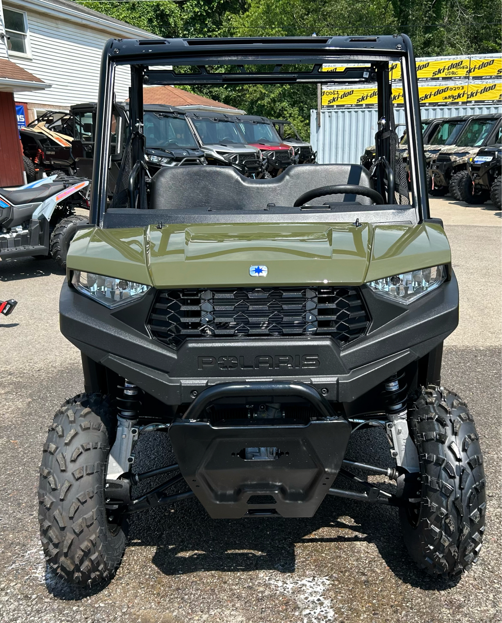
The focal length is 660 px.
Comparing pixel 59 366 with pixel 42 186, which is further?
pixel 42 186

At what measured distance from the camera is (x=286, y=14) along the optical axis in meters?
34.5

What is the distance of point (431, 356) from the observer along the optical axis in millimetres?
2670

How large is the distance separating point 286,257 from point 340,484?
148 cm

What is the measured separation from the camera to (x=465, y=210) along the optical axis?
1470 centimetres

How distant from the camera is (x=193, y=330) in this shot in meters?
2.31

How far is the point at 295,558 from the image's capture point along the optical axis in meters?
2.78

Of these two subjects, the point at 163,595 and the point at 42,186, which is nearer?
the point at 163,595

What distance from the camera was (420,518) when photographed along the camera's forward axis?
7.92ft

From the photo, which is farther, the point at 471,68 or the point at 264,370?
the point at 471,68

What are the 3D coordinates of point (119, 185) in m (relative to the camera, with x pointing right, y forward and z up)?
(-0.65, 3.30, 0.63)

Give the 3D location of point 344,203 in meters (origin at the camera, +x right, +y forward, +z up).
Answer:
(0.45, 3.20, 0.52)

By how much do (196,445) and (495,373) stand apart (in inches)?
132

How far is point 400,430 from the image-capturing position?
2.51 m

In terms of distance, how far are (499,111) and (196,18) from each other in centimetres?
2177

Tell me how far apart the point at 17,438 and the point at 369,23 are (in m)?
34.5

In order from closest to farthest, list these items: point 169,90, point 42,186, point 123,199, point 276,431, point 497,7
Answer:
point 276,431
point 123,199
point 42,186
point 169,90
point 497,7

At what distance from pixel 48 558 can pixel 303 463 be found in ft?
3.28

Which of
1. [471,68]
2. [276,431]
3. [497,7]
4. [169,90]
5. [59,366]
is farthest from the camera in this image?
[497,7]

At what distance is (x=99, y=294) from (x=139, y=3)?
3607cm

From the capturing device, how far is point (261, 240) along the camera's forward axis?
2.53 metres

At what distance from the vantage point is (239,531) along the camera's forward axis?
2.98 metres

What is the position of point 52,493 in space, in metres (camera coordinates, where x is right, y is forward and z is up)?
(-0.71, 2.38, -0.65)
